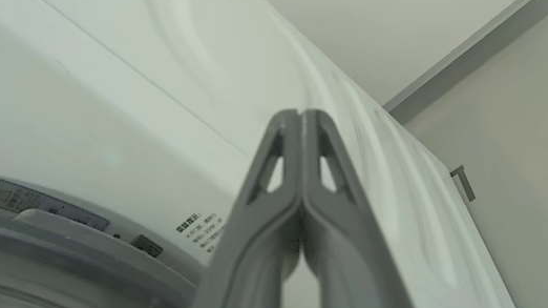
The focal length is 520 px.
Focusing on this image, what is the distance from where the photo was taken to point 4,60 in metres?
0.273

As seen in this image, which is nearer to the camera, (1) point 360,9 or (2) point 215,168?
(2) point 215,168

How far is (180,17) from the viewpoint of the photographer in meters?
0.443

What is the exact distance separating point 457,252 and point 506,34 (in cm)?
54.3

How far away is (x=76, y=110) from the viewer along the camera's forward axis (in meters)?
0.292

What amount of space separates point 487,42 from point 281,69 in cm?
59.5

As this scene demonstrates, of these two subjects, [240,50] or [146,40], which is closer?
[146,40]

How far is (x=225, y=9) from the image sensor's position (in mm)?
546

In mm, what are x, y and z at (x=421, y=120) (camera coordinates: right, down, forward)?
(283, -68, 982)

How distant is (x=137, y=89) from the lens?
0.318 metres

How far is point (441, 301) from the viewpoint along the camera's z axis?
0.463 m

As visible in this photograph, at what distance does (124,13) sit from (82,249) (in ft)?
0.556

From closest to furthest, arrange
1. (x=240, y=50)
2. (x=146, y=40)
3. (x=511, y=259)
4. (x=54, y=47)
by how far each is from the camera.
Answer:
(x=54, y=47) < (x=146, y=40) < (x=240, y=50) < (x=511, y=259)

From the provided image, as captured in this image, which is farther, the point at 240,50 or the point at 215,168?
the point at 240,50

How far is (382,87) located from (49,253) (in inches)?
28.44

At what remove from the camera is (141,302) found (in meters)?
0.325

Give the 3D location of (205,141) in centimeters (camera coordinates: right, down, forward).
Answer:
(-4.6, -1.0, 33.9)

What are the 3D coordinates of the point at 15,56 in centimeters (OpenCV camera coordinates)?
(-14.0, -5.3, 27.2)

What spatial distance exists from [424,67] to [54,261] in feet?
2.453

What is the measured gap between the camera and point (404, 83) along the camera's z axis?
0.914 meters

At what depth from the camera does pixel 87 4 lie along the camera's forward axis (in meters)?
0.334

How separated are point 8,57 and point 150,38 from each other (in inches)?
4.62

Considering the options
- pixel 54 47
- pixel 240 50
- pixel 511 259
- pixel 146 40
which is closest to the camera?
pixel 54 47
